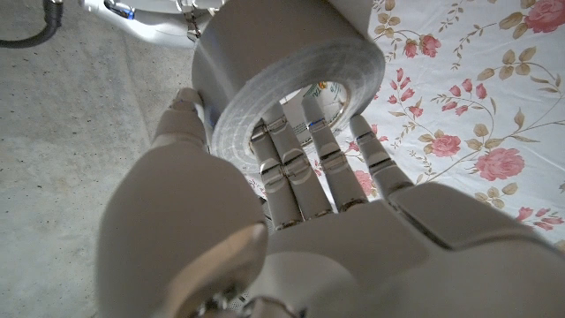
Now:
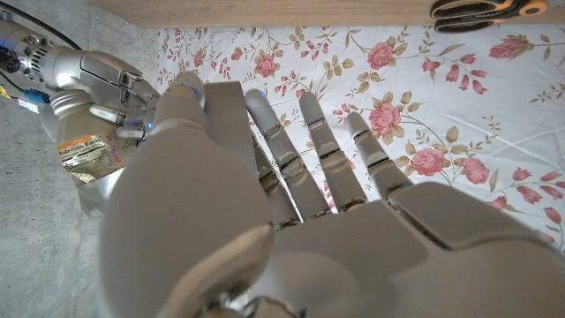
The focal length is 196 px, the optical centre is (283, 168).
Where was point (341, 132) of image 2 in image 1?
[425, 0]
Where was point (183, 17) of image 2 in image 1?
out of view
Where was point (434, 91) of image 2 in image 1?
out of view
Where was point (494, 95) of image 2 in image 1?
out of view
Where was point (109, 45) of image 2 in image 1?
out of view
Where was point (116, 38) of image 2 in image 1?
out of view
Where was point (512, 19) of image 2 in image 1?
out of view
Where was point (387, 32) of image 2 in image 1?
out of view
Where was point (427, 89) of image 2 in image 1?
out of view
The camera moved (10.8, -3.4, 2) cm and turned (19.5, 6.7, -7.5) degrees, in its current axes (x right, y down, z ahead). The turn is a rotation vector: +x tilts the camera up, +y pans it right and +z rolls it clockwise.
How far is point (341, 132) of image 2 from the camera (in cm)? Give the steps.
Same point in image 1: (425, 0)
Lens distortion: small, but non-square pixels can throw off triangulation
Depth ≈ 43.3 cm
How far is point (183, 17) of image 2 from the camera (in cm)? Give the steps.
Same point in image 1: out of view, so can't triangulate
Depth ≈ 58.7 cm
